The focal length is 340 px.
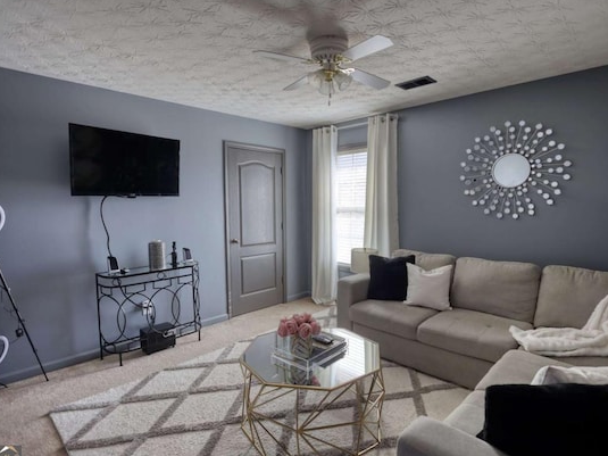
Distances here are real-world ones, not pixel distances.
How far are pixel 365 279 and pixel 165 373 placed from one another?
199 centimetres

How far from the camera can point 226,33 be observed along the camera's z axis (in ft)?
7.01

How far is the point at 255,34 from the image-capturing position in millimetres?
2153

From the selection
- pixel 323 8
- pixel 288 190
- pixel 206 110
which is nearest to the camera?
pixel 323 8

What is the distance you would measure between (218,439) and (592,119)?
145 inches

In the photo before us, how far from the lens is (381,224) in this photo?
13.7 feet

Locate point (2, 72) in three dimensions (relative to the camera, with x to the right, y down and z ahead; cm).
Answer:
(-231, -120, 270)

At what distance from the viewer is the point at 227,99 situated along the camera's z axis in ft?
11.7

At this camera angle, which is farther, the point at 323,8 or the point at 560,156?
the point at 560,156

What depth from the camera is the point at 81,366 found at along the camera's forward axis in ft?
10.1

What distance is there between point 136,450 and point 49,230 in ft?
6.57

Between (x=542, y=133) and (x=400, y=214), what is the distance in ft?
5.28

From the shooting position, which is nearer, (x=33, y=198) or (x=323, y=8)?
(x=323, y=8)

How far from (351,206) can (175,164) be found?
7.49ft

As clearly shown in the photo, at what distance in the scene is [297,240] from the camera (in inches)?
201

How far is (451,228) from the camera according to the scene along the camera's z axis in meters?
3.68

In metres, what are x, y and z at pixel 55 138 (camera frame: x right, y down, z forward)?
(-2.10, -0.76, 2.97)

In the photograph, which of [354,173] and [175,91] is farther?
[354,173]

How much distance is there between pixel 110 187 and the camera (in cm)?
310

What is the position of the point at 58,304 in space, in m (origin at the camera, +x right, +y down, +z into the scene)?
(-2.12, 0.66, 3.05)

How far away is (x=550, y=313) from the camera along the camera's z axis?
2.60m

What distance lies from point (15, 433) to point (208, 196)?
8.47 ft

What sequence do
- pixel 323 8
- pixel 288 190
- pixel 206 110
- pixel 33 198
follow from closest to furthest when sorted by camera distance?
pixel 323 8 < pixel 33 198 < pixel 206 110 < pixel 288 190
